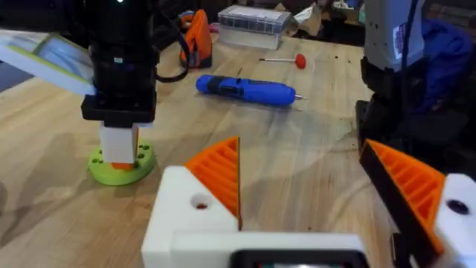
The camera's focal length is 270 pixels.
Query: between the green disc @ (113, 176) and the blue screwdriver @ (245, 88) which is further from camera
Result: blue screwdriver
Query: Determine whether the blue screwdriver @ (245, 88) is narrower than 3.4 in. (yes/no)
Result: Yes
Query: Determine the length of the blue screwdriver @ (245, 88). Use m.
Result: 0.208
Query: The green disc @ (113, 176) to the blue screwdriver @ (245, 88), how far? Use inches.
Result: 11.7
